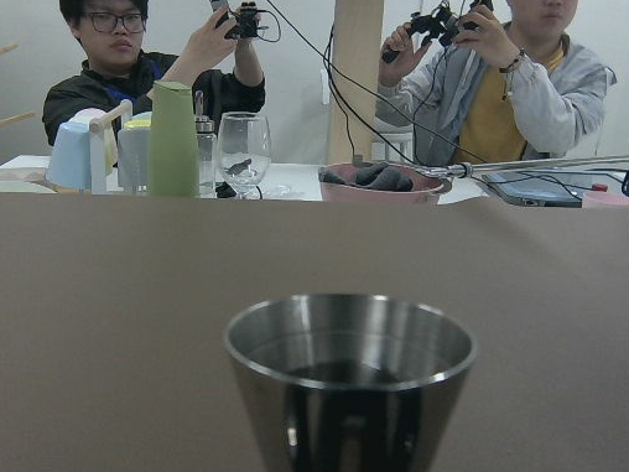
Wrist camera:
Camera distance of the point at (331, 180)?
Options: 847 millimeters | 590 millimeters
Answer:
847 millimeters
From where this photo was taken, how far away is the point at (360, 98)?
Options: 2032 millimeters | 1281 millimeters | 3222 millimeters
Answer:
1281 millimeters
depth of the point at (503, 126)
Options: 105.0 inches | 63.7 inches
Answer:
63.7 inches
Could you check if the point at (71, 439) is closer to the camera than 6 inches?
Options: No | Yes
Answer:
No
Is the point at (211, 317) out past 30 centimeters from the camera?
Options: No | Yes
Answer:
Yes
